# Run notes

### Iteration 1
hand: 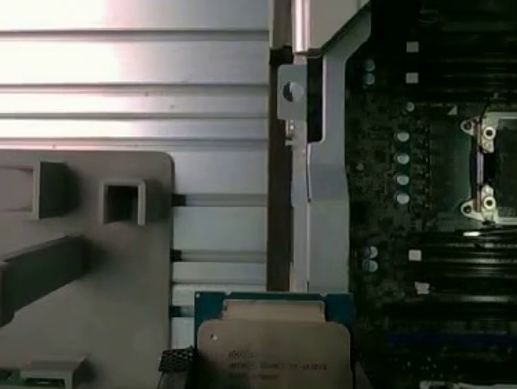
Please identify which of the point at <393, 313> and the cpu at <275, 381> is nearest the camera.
The cpu at <275, 381> is closer to the camera.

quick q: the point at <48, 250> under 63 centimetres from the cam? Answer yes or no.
yes


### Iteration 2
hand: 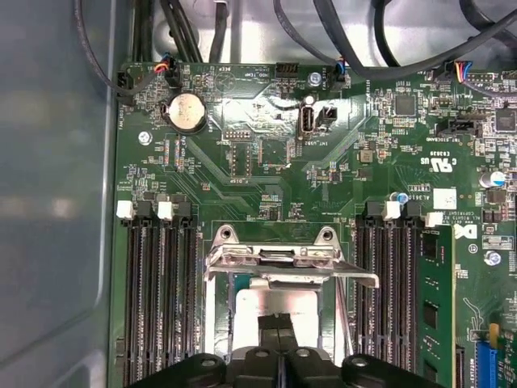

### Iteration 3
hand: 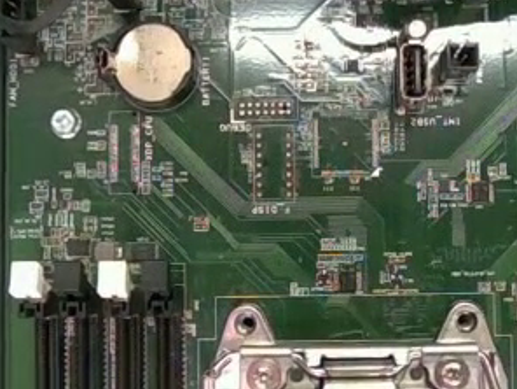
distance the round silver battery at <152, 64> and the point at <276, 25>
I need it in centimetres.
Close to 3.4 centimetres.


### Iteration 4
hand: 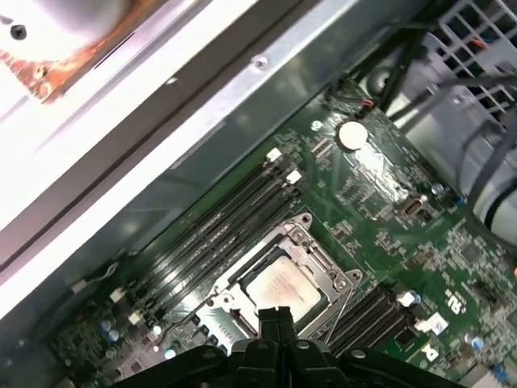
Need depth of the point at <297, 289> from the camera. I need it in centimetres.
22.8 centimetres from the camera.

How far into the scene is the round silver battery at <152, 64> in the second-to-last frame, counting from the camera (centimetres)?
Looks like 17.9 centimetres.

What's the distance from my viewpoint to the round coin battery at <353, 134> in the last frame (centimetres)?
23.2 centimetres.


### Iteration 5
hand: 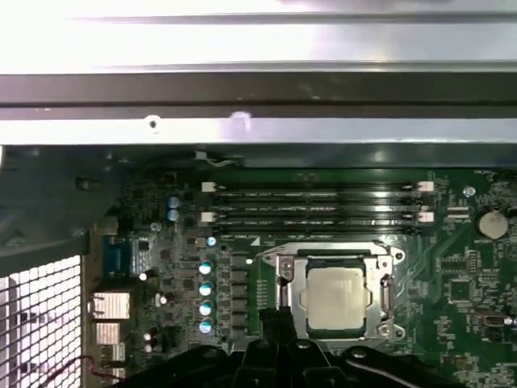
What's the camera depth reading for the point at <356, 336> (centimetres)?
22.4 centimetres.


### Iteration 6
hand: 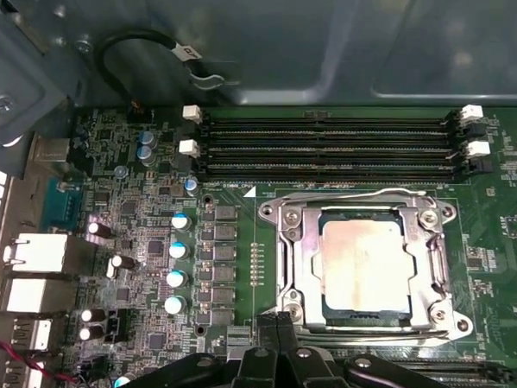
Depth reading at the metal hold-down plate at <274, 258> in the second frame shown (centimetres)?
17.0 centimetres from the camera.

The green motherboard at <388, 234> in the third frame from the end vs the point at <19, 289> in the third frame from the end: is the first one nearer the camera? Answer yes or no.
no

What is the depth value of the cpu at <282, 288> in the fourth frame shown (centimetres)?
The camera is 22.9 centimetres from the cpu at <282, 288> in the fourth frame shown.

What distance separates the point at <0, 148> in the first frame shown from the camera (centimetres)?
It's roughly 39.0 centimetres from the lens.

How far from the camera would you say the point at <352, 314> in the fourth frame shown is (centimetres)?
It's about 23.2 centimetres away.

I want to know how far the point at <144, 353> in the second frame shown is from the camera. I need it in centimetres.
Close to 17.1 centimetres.

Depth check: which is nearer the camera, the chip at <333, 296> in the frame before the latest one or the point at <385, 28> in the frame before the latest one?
The chip at <333, 296> in the frame before the latest one is closest.

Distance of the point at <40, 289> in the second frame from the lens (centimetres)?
That's 12.1 centimetres.

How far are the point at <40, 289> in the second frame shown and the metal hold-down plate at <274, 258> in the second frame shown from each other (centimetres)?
10.5 centimetres or so.

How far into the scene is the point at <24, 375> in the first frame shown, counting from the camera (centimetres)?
The depth is 37.1 centimetres.

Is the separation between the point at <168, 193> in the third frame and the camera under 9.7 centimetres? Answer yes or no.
no

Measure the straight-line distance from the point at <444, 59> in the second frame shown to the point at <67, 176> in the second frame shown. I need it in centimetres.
Just about 19.8 centimetres.

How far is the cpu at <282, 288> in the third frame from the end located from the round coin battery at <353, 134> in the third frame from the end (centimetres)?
12.2 centimetres

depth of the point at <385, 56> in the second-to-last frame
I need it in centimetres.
Its depth is about 25.8 centimetres.

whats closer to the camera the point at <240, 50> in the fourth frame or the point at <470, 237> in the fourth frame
The point at <240, 50> in the fourth frame, it seems.

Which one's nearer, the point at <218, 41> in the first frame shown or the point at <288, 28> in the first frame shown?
The point at <288, 28> in the first frame shown is closer to the camera.

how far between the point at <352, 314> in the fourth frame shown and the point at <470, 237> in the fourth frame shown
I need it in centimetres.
roughly 10.5 centimetres

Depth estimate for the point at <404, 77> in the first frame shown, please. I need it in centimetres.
It's roughly 35.9 centimetres from the lens.

